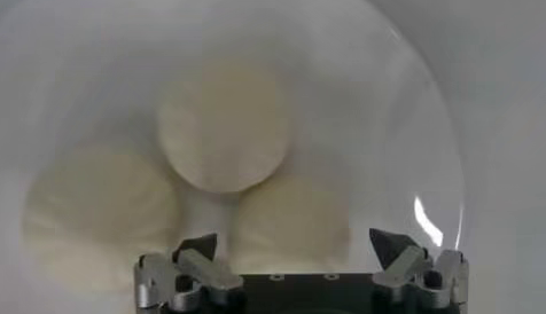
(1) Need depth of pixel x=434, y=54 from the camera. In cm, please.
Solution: 26.2 centimetres.
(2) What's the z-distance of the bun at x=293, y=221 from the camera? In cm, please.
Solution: 22.5 centimetres.
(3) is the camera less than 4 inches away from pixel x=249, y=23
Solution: No.
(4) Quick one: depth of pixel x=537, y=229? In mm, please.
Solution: 295 millimetres.
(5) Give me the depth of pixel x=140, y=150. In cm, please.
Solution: 22.0 centimetres.
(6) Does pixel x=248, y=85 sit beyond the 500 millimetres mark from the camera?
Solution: No.
